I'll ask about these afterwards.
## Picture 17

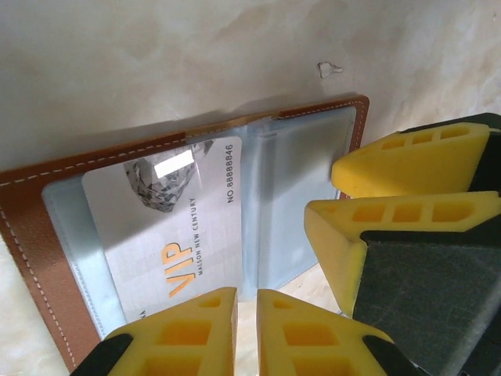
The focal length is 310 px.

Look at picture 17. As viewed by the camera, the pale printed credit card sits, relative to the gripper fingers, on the left.
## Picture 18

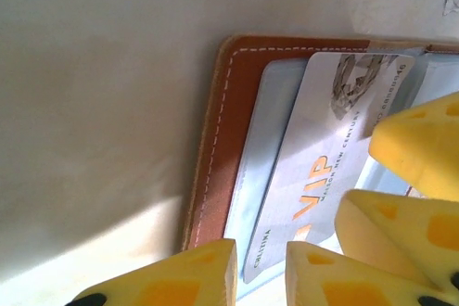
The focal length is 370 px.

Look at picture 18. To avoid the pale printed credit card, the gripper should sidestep left.
